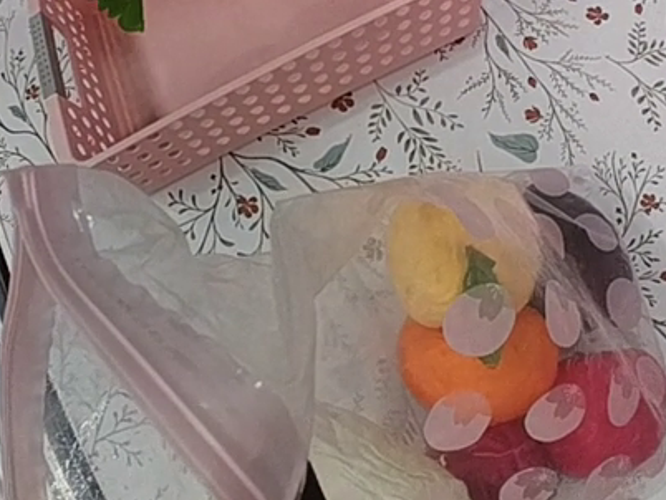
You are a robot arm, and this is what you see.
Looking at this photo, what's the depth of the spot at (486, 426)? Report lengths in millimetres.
About 232 millimetres.
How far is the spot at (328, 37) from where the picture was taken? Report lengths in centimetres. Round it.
That's 29 centimetres.
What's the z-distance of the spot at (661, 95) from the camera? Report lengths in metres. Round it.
Depth: 0.34 metres.
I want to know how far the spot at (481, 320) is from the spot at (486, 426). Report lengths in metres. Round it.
Around 0.05 metres, point to point.
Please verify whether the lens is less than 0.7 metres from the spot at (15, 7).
yes
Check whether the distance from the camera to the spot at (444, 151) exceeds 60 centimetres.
no
